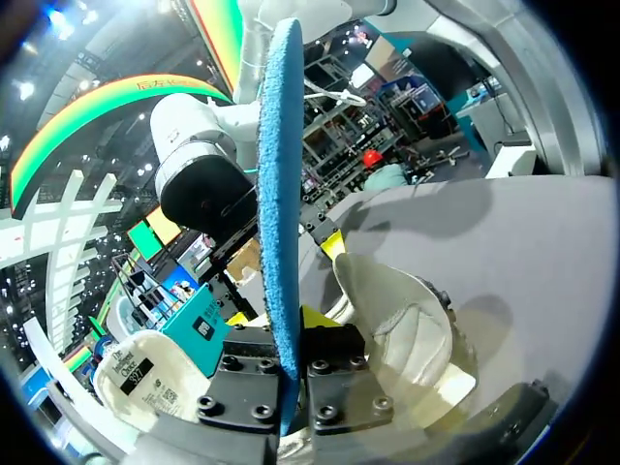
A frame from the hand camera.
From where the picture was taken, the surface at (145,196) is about 525.0 centimeters away.
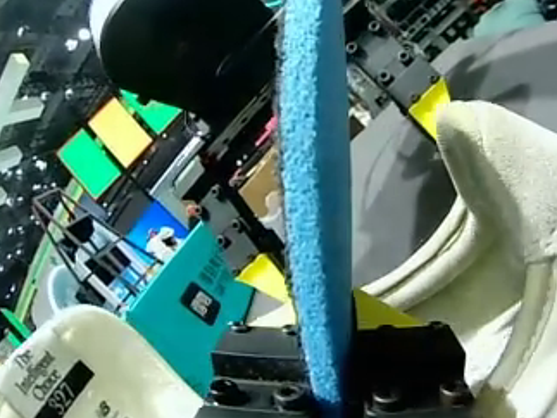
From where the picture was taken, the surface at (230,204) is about 17.9 centimeters away.
